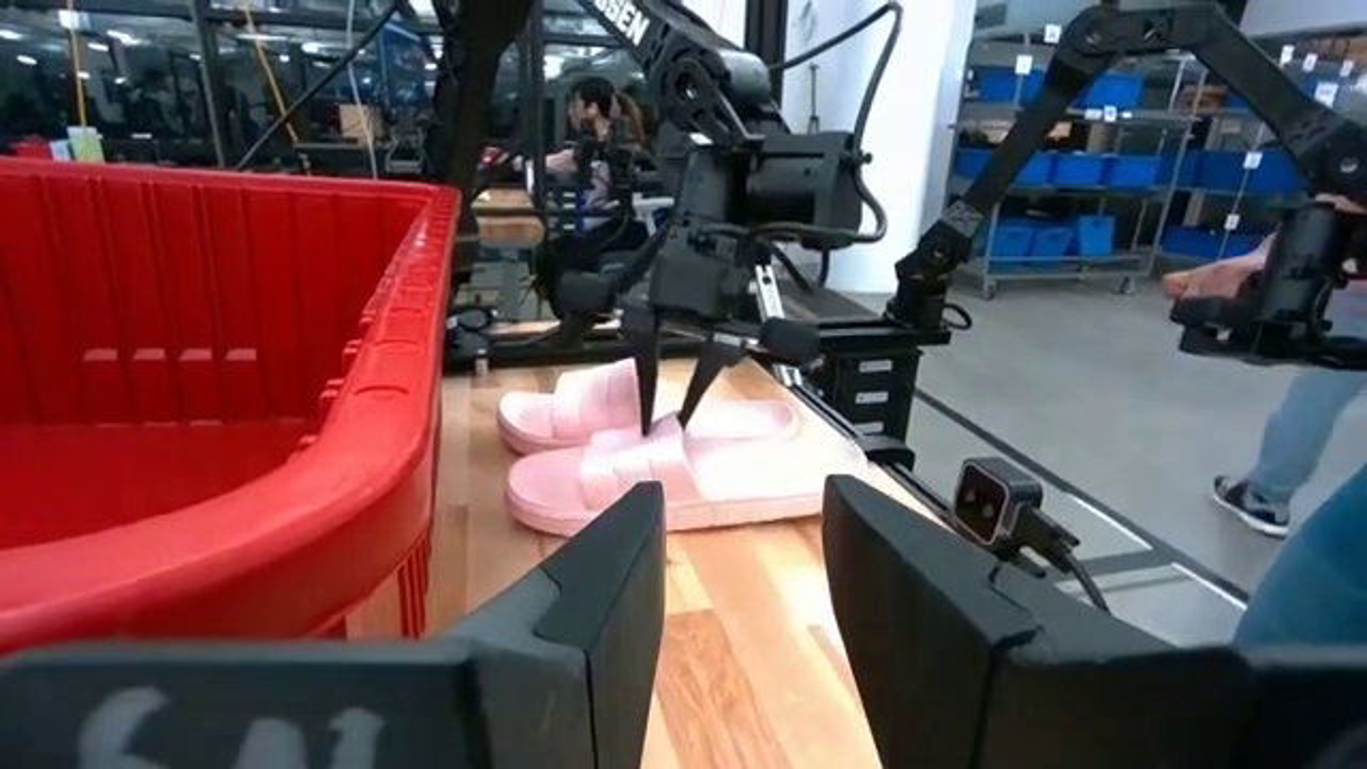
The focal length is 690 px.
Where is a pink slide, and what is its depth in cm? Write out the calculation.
Location: (737, 479)
Edge pixels: (508, 480), (860, 465)
Apparent size = √((860 - 508)² + (480 - 465)²) = 352 px
Actual size ≈ 28.4 cm
Distance = focal length · actual size / apparent size = 690 · 28.4 / 352 = 55.7 cm
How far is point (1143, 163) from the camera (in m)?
5.28
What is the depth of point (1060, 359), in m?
4.14
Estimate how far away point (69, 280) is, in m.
0.52
